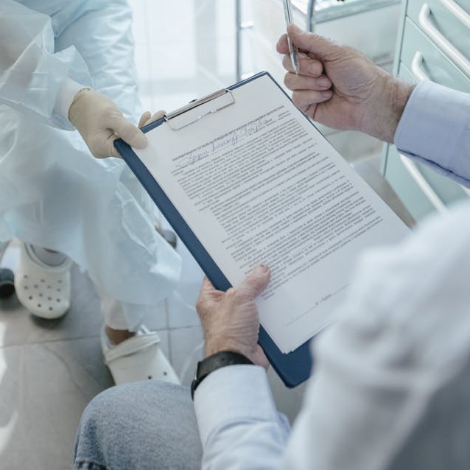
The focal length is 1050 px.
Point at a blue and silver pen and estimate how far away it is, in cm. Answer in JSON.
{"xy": [288, 20], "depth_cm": 123.1}
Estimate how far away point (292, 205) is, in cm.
109.0
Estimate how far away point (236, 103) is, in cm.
116.1
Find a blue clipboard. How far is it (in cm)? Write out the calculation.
Position in the image: (214, 272)
Edge pixels: (157, 121), (288, 384)
Size in pixels = √((288 - 157)² + (384 - 121)²) = 294 px
Actual size ≈ 29.4 cm
Depth = focal length × actual size / size in pixels = 1050 × 29.4 / 294 = 105.0 cm
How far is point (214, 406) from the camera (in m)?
0.924
